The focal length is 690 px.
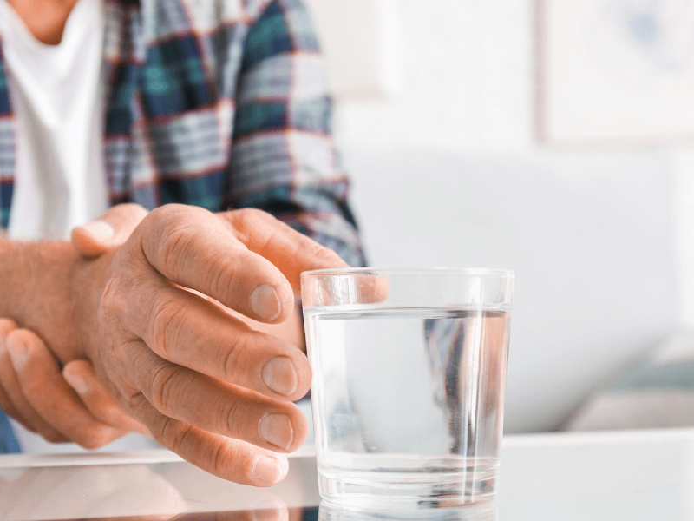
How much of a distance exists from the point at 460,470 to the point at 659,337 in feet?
4.45

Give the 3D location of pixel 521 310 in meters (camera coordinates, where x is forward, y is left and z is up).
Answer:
(1.41, -0.35, -0.10)

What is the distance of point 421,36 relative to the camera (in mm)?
1634

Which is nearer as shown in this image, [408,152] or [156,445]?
[156,445]

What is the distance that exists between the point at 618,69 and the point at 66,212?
4.23ft

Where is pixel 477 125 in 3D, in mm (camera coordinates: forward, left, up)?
(1647, -308, 319)

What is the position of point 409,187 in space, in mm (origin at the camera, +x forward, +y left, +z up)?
(1489, -132, 157)

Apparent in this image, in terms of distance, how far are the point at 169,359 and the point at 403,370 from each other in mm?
114

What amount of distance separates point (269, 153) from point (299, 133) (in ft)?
0.18

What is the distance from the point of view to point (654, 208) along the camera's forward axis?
1569 millimetres

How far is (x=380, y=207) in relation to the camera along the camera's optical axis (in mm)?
1468

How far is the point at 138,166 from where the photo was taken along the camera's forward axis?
960 millimetres

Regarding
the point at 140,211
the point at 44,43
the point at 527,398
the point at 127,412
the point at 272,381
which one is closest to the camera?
the point at 272,381

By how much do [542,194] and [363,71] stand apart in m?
0.49

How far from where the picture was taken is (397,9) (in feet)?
5.35

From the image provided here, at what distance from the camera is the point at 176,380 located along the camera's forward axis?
32 cm

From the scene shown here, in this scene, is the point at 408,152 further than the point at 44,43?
Yes

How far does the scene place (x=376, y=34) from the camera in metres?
1.59

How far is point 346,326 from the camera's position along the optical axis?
27 cm

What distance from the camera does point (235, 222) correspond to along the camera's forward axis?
390 mm

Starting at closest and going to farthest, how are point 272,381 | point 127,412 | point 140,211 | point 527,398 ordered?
point 272,381 < point 127,412 < point 140,211 < point 527,398

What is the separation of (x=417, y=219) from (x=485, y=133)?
0.33 metres

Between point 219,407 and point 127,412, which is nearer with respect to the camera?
point 219,407
